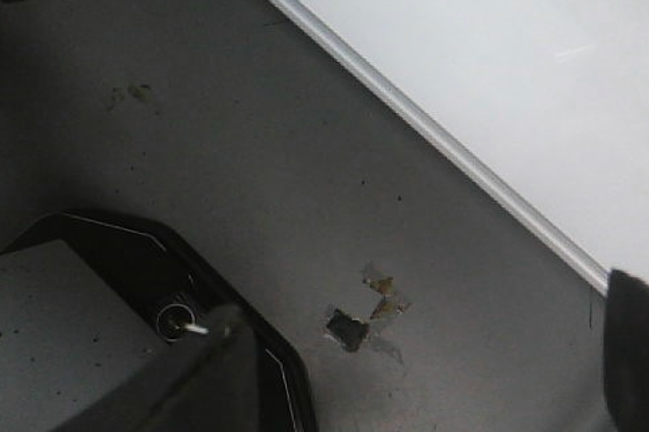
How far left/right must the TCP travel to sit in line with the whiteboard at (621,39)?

right: 10.1 centimetres

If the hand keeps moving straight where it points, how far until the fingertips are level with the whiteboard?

around 25.6 centimetres

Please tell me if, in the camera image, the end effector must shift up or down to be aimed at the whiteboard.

up

